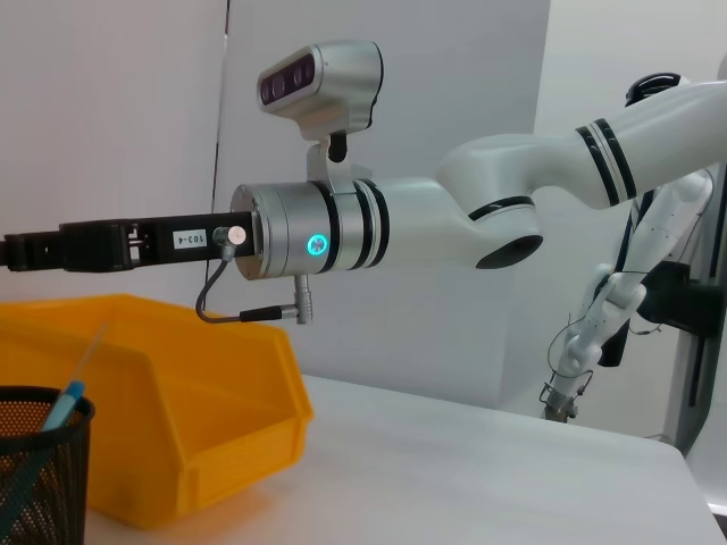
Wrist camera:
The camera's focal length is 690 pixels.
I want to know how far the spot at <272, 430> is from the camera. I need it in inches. 18.9in
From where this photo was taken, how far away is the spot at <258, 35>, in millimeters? 872mm
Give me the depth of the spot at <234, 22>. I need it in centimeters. 87.8cm
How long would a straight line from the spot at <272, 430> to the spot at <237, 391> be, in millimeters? 74mm
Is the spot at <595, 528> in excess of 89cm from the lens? no
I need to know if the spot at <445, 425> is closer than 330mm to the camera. no
